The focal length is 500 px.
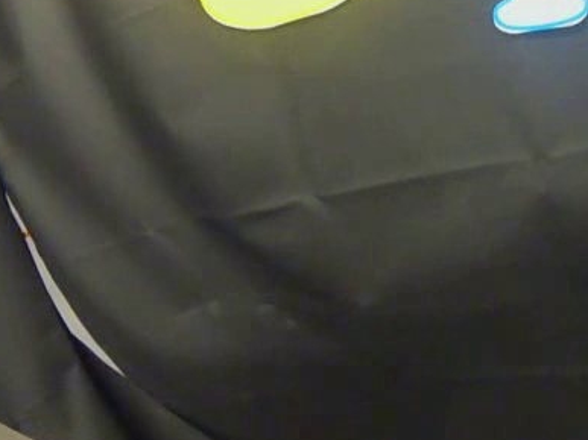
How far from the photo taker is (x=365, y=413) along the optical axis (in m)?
0.838

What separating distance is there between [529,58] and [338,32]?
24.7 centimetres

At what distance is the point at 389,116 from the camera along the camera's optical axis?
62.3 cm

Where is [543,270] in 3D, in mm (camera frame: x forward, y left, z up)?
(602, -331, -77)

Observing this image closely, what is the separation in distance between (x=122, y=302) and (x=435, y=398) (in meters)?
0.604

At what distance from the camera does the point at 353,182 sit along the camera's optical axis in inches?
26.53

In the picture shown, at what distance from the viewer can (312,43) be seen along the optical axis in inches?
24.87

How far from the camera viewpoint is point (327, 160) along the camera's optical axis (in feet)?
2.222

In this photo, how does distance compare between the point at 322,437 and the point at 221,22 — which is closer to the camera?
the point at 221,22

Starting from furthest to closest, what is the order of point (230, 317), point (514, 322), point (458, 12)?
point (230, 317) → point (514, 322) → point (458, 12)

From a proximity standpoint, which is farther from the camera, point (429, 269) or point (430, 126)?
point (429, 269)

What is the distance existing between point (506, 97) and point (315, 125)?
25.3 cm

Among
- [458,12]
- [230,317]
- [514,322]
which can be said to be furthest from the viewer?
[230,317]

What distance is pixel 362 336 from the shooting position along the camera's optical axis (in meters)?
0.770

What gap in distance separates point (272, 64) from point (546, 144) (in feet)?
1.262

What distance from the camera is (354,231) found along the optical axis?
69.9cm

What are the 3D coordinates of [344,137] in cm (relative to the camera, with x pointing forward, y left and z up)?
(65.8, -6.1, 12.4)

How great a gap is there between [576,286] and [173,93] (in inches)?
26.43

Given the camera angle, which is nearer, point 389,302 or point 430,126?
point 430,126

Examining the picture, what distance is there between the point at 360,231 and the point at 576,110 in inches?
13.49

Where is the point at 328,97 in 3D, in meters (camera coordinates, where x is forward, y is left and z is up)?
(0.647, -0.035, 0.182)

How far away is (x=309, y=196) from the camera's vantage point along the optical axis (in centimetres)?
70.8

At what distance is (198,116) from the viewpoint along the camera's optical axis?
72.3 centimetres
